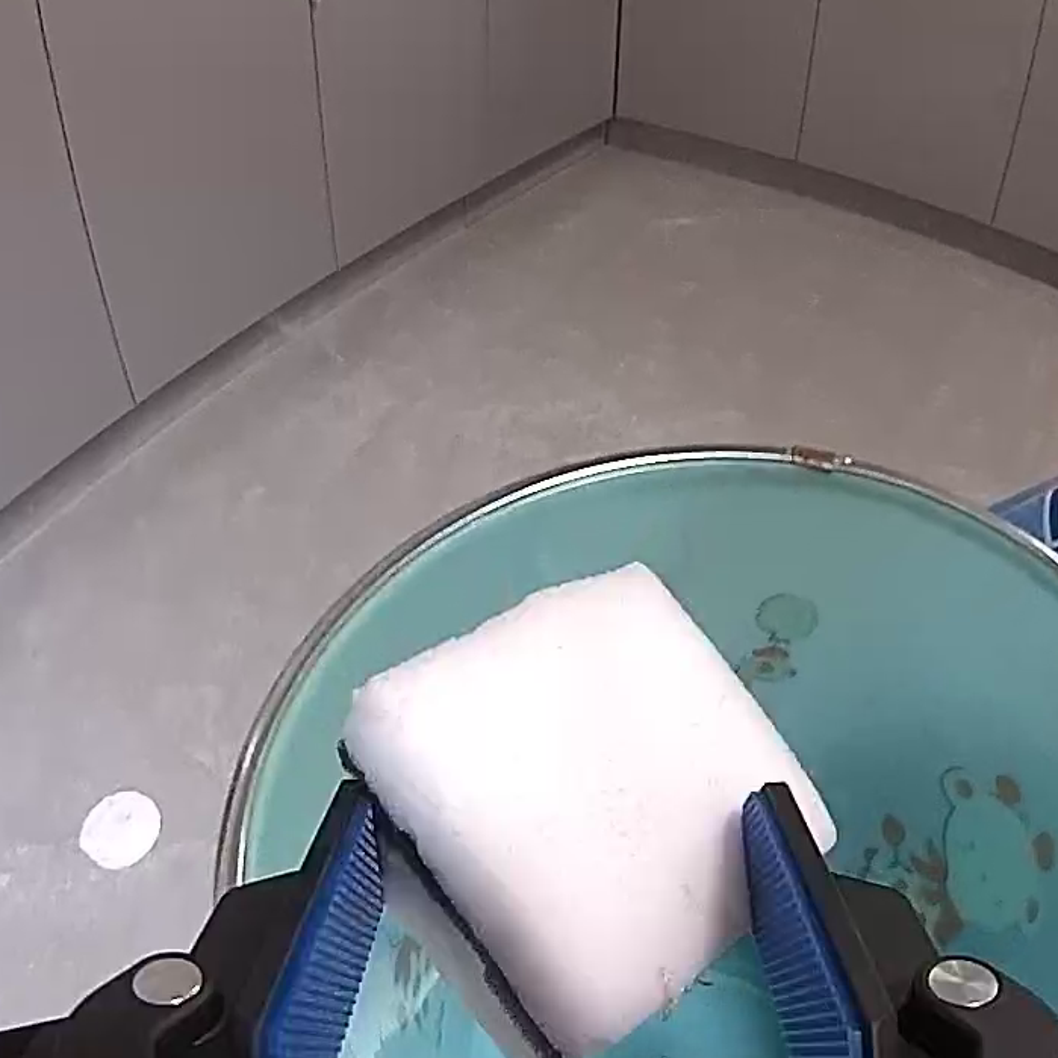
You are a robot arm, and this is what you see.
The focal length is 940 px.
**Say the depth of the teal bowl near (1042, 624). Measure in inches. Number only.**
8.9

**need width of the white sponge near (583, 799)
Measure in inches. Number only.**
2.2

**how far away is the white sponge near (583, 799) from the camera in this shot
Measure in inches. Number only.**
4.4

